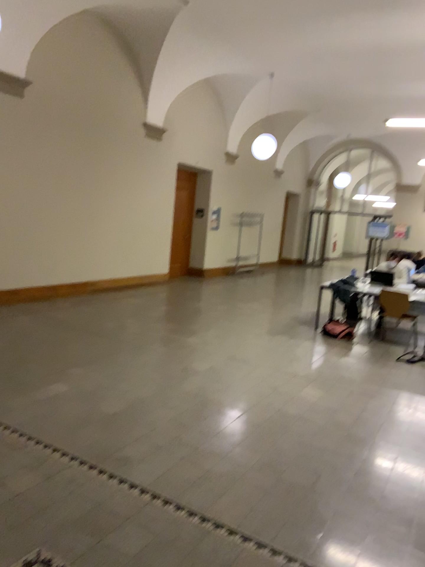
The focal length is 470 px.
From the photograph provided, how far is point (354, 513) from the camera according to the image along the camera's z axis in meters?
2.62

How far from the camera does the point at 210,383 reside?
4.32 meters

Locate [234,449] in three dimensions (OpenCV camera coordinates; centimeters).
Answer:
(16, 117, 320)

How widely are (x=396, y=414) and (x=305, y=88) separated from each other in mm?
3333

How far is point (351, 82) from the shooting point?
4.30m

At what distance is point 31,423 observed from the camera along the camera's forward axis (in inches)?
129

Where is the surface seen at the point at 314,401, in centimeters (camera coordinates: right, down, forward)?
(91, 110, 417)

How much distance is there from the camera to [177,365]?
466cm

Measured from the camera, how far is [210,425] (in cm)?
352

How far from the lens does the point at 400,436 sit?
12.0 feet

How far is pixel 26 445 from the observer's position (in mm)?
2996

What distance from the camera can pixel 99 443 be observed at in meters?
3.10

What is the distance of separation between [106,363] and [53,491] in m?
2.04

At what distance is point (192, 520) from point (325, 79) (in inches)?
153

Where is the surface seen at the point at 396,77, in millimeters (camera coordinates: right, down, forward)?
(1517, -1641, 3865)

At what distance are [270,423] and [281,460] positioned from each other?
1.78 ft

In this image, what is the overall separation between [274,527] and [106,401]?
177 cm

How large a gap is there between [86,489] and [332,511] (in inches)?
54.0
